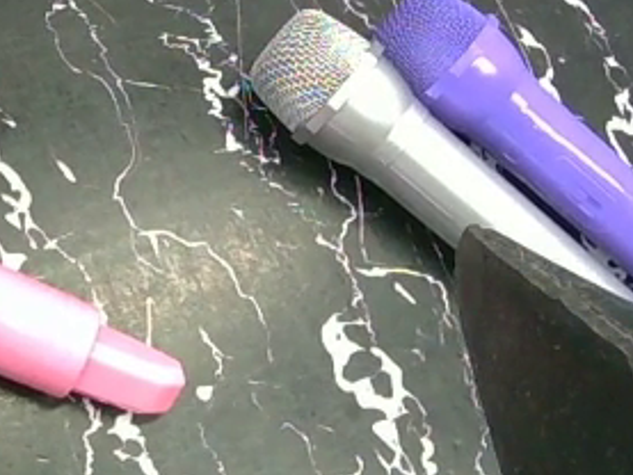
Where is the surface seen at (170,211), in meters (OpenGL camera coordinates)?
(-0.056, 0.010, -0.338)

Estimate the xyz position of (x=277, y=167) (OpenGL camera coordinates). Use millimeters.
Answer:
(-16, 28, -359)

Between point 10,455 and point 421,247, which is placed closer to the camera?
point 10,455

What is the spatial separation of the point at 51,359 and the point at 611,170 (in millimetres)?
233

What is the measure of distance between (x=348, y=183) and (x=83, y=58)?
118 mm

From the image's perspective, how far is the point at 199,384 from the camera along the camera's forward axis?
32.5 cm

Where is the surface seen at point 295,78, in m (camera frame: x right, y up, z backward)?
(-0.008, 0.059, -0.328)

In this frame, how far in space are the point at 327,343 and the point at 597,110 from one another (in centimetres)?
17.9

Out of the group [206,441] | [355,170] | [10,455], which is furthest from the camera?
[355,170]

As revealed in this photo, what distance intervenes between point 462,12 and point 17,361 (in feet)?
0.70

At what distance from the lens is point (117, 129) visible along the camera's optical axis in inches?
13.34

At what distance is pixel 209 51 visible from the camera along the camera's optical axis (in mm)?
362

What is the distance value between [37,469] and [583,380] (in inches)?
9.17

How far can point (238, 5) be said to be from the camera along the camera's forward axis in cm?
37.3

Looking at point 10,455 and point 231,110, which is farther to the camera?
point 231,110

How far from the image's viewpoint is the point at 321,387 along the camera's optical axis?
13.46 inches

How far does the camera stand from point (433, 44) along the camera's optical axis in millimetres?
350

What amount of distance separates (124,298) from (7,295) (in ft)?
0.18

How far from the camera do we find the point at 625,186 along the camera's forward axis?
37.7 cm

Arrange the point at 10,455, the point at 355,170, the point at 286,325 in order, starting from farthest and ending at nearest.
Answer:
the point at 355,170 > the point at 286,325 > the point at 10,455

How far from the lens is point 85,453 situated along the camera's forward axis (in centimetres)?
30.4

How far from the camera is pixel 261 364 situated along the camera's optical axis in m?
0.34
